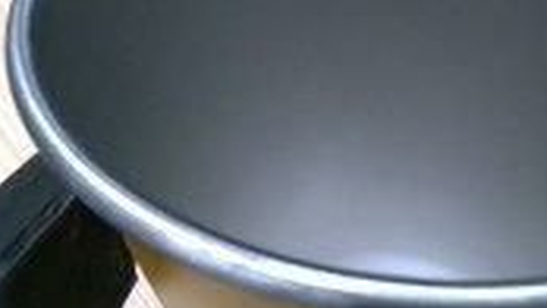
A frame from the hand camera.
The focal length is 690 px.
The distance from the camera to the empty cup near (435,55) comes out to 10.7 cm.
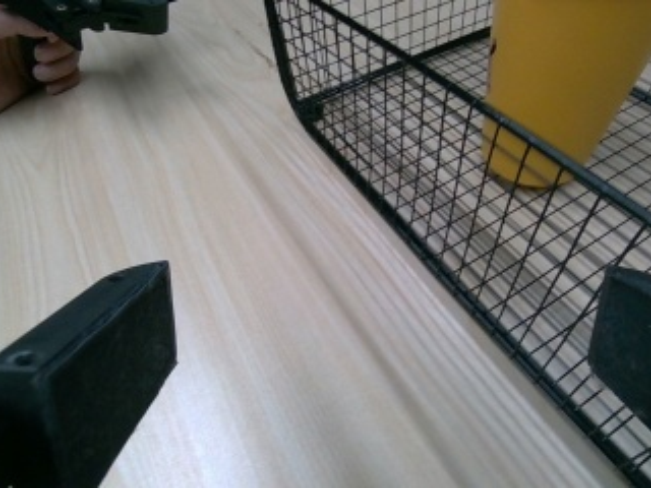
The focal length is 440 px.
The distance from the camera to the cup near (566,82) comes out to 18.9 cm.
